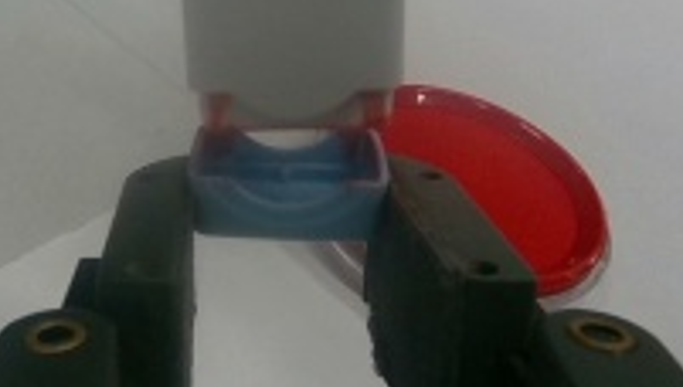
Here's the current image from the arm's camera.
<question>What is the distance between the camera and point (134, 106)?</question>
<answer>around 204 mm</answer>
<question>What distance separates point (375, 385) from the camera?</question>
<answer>around 163 mm</answer>
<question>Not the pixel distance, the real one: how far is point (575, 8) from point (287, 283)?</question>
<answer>around 218 mm</answer>
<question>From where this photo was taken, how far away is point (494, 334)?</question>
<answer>around 74 mm</answer>
